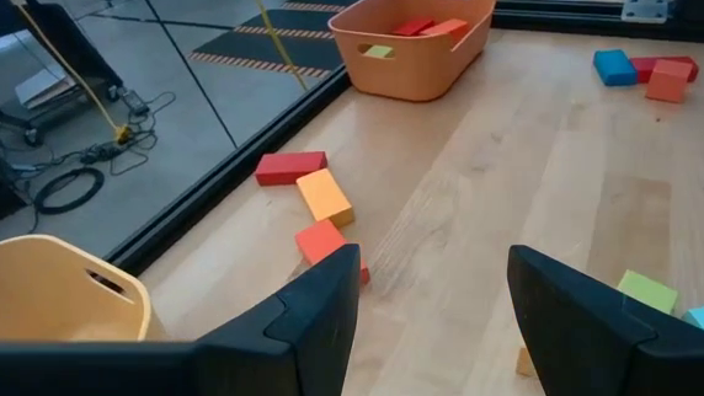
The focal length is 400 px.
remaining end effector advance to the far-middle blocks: 20.4 centimetres
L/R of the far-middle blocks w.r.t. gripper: Left
